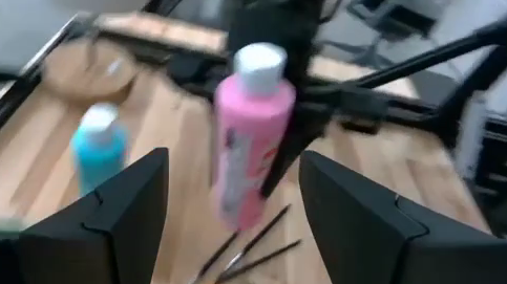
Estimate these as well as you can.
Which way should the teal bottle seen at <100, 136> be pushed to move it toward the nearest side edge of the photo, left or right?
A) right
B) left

B

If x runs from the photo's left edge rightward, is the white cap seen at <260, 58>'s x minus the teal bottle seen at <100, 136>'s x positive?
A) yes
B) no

A

